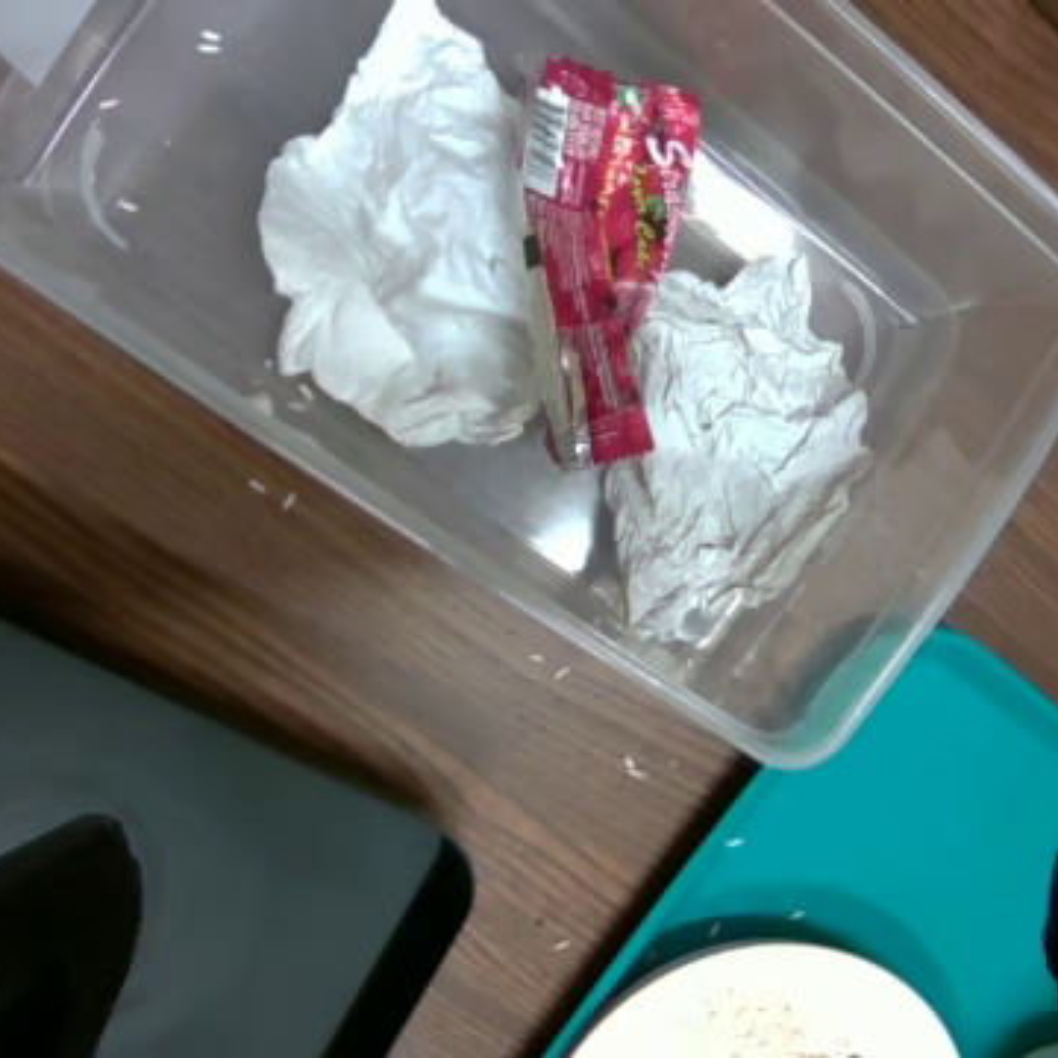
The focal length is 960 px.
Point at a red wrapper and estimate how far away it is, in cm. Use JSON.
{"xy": [609, 151], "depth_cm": 32.4}
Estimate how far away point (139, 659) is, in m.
0.340
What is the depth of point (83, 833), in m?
0.088
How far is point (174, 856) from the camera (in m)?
0.344
